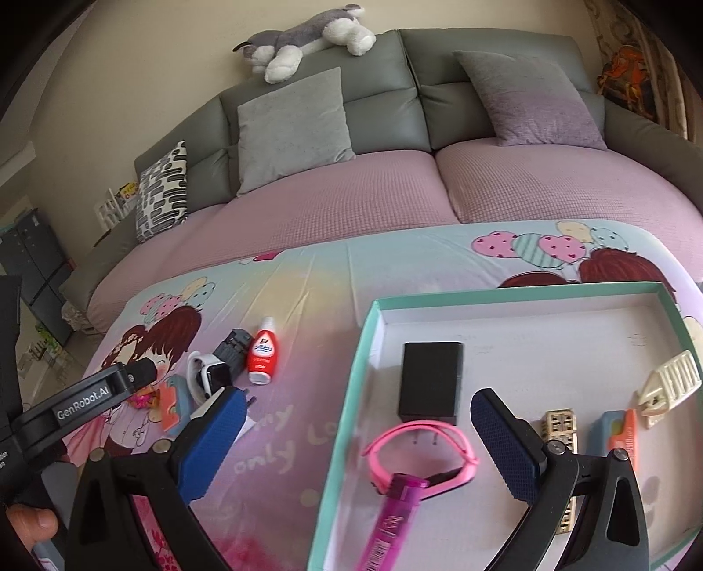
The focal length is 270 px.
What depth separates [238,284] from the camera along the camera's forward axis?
0.366 meters

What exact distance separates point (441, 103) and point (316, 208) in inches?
23.67

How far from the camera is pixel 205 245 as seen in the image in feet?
1.880

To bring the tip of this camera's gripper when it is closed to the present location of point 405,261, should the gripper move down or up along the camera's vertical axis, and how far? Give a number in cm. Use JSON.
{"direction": "up", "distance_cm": 9.2}

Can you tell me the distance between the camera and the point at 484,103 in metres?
0.542

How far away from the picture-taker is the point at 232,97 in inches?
31.09

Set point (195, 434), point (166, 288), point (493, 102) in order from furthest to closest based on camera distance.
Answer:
point (493, 102) > point (166, 288) > point (195, 434)

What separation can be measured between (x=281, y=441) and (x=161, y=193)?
116.1cm

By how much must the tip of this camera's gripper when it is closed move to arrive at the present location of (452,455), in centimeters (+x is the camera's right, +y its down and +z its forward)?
(6.0, 5.6, 1.8)

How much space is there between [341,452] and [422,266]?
0.205 meters

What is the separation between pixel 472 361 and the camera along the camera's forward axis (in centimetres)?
18.8

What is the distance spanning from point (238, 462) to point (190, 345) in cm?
18.3

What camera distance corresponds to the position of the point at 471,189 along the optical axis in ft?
1.417

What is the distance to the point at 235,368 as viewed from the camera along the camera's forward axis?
246mm

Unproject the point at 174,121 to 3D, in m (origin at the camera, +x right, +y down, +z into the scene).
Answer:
(-1.022, -1.062, 0.978)

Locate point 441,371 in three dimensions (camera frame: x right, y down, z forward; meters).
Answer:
(0.054, 0.038, 0.161)

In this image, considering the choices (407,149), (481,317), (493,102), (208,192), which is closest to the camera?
(481,317)

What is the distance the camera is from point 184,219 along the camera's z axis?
913 millimetres

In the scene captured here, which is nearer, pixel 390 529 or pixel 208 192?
pixel 390 529

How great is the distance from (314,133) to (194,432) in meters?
0.826

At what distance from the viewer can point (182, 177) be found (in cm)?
87.9

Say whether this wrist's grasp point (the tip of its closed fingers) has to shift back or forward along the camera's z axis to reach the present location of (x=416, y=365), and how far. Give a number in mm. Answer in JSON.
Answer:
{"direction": "forward", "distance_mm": 41}

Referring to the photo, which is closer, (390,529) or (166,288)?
(390,529)

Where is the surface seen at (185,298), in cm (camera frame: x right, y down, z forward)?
(-28.9, -2.1, 39.2)

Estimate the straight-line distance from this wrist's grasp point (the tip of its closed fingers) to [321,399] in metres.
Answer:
0.092

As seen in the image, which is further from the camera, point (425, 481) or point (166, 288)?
point (166, 288)

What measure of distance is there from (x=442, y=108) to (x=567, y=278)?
765 mm
